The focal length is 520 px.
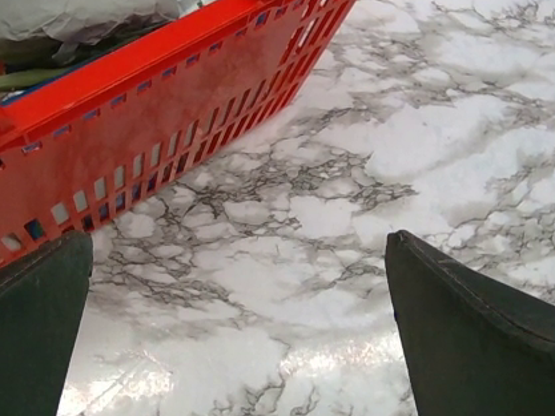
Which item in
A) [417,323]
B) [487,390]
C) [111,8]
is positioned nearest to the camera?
[487,390]

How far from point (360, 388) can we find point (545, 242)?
0.237 m

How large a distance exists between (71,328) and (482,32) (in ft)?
1.999

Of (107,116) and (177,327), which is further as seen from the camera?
(177,327)

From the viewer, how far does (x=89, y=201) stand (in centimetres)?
34.5

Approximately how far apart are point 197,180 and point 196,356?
0.491ft

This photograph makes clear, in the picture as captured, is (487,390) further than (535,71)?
No

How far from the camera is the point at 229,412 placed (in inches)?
15.26

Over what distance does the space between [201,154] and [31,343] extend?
33.0 centimetres

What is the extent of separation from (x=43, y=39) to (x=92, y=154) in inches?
2.63

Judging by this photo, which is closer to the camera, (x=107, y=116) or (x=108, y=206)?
(x=107, y=116)

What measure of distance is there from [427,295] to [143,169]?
0.282m

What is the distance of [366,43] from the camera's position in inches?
22.32

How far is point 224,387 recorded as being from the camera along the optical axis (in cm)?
39.4

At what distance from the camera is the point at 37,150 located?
0.237 metres

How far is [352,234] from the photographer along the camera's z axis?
467 millimetres

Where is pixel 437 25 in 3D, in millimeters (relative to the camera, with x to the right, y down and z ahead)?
(186, -213, 600)

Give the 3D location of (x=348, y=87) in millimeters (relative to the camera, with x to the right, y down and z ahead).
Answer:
(73, -125, 535)

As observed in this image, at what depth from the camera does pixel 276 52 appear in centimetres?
34.9

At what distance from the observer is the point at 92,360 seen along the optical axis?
0.382 m

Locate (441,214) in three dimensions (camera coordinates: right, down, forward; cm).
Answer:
(15.3, 0.6, 49.5)

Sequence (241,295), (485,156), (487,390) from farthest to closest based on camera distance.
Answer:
(485,156)
(241,295)
(487,390)

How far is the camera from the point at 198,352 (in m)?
0.400
